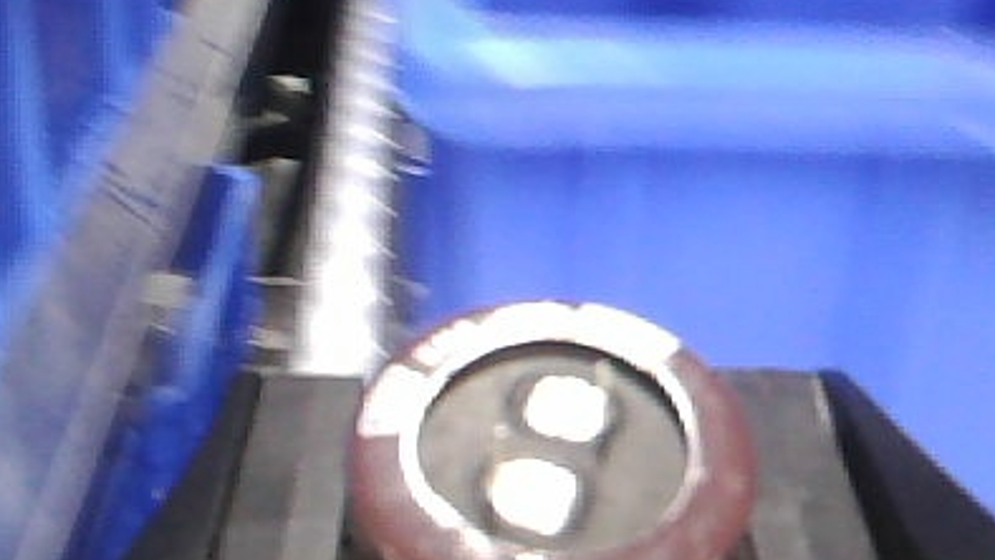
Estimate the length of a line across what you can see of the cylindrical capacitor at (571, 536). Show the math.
Actual size ≈ 2.5 cm
Opposite edges: (357, 536), (741, 536)
Size in the image = 741 − 357 = 384 px
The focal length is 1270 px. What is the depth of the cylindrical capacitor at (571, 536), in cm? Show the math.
Depth = focal length × actual size / size in the image = 1270 × 2.5 / 384 = 8.3 cm
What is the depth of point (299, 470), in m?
0.093
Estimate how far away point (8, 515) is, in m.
0.363
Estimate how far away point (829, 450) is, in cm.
9.7
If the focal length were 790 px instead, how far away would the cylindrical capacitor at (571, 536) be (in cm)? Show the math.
Depth = focal length × actual size / size in the image = 790 × 2.5 / 384 = 5.1 cm
